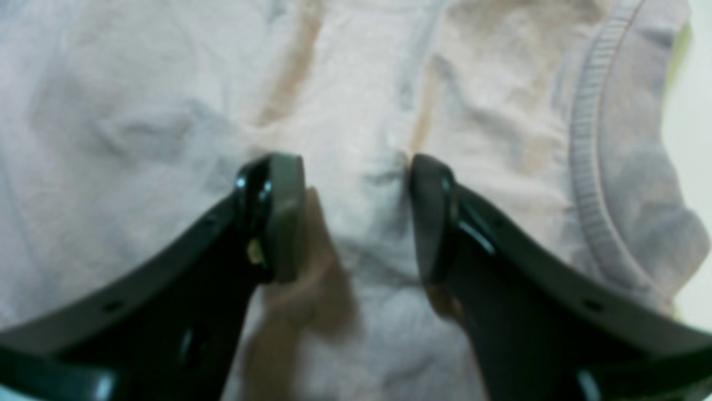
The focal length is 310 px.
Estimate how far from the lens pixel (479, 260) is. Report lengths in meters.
Depth: 0.079 m.

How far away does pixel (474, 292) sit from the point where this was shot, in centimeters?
Roughly 8.3 cm.

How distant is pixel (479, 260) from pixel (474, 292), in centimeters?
Approximately 1.0 cm.

